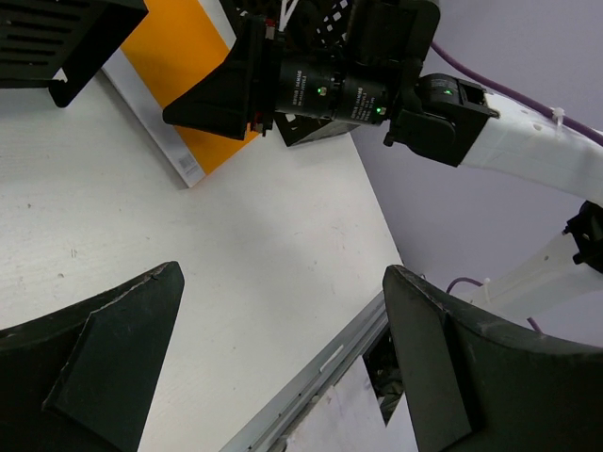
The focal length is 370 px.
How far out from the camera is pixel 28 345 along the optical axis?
2.67 inches

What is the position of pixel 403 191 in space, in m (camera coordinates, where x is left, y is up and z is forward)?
(-0.254, 0.088, 0.857)

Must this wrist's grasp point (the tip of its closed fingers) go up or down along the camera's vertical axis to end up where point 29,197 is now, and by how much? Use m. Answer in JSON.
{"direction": "up", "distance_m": 0.041}

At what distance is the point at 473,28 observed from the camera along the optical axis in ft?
2.38

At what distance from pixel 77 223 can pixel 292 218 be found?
296mm

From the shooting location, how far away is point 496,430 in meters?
0.07

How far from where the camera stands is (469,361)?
75mm

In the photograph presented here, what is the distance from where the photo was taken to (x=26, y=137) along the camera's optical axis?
28.2cm

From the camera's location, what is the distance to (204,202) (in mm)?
408

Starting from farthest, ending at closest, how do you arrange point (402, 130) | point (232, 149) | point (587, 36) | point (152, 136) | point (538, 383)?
point (587, 36)
point (232, 149)
point (152, 136)
point (402, 130)
point (538, 383)

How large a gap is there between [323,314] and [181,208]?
25.2 cm

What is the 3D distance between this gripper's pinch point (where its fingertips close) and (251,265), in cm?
29.0

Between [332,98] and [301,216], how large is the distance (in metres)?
0.25

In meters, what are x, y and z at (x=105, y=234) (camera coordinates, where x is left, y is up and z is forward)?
(0.158, -0.004, 0.306)

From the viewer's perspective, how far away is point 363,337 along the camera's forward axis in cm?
58.0

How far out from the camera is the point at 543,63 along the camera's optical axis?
2.246 ft

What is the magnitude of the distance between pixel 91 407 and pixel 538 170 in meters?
0.38

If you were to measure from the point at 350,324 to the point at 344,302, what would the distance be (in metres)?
0.03

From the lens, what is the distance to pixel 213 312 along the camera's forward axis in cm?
37.0

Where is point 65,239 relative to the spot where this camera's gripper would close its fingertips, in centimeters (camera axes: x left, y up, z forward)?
(17.0, 0.9, 13.1)

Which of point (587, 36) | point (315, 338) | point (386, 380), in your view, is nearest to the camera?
point (315, 338)

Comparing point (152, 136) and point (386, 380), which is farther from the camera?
point (386, 380)

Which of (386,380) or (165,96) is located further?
(386,380)

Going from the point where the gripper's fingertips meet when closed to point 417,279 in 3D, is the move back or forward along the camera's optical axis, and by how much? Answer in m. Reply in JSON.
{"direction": "back", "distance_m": 0.029}

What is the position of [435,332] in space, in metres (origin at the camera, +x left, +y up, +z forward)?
(-0.036, -0.026, 0.093)

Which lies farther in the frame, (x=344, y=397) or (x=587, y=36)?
(x=587, y=36)

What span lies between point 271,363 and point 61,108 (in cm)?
32.1
